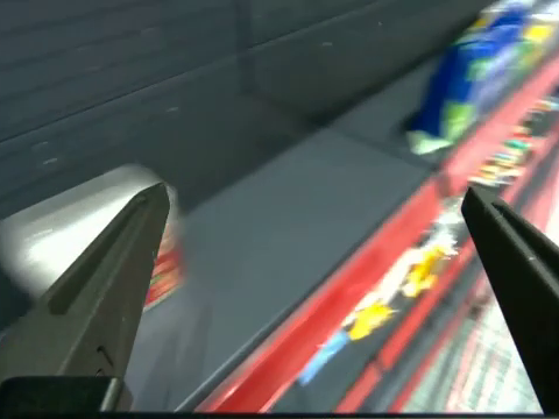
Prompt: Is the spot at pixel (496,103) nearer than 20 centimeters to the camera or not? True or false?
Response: false

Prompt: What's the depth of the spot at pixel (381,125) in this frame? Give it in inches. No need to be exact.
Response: About 19 inches from the camera.

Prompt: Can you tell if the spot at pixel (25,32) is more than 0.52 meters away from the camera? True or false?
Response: false

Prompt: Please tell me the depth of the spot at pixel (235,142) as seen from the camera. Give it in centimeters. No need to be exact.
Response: It's 48 centimeters away.

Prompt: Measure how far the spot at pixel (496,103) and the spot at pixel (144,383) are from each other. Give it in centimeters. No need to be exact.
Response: Straight line: 50 centimeters.

